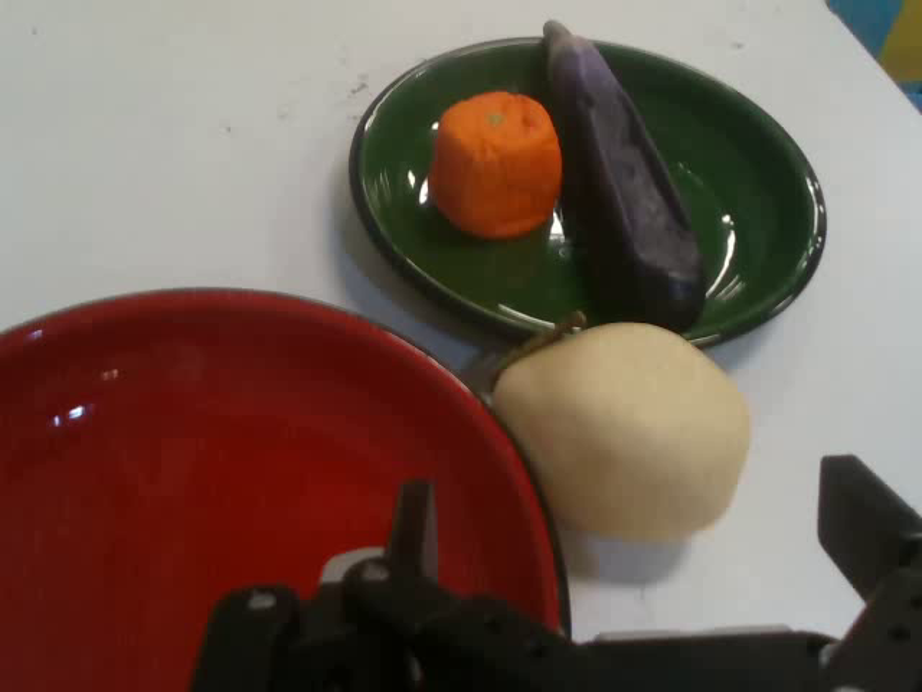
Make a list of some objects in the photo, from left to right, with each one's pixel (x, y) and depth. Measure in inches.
red bowl: [164, 454], 12.9 in
orange persimmon: [496, 169], 15.4 in
purple eggplant: [621, 203], 15.2 in
beige pear: [627, 430], 11.4 in
green plate: [752, 199], 17.3 in

